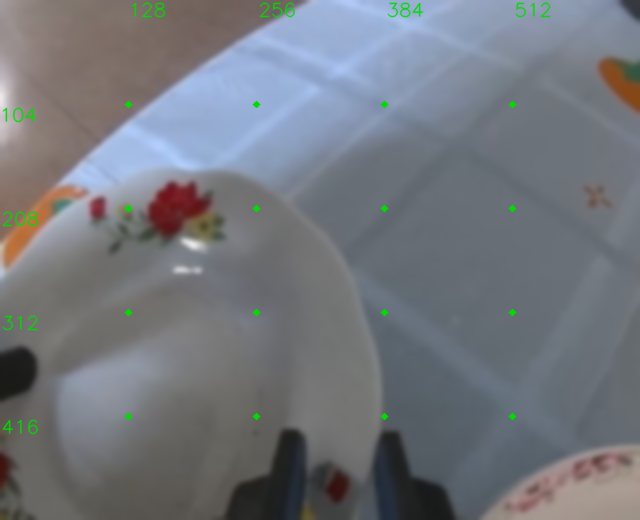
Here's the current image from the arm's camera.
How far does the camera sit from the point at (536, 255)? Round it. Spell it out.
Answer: Nine inches.
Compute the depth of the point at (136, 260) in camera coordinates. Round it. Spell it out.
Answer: Seven inches.
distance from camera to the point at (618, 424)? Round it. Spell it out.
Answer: Seven inches.
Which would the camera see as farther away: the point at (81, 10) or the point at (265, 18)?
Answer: The point at (81, 10).
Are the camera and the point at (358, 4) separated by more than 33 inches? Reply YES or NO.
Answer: NO.
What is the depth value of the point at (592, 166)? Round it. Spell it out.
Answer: Ten inches.
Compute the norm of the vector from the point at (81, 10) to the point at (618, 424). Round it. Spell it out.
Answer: One hundred twenty-nine inches.
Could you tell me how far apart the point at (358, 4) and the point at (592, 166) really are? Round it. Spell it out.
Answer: Ten inches.
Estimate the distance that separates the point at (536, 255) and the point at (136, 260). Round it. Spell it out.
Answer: Eight inches.
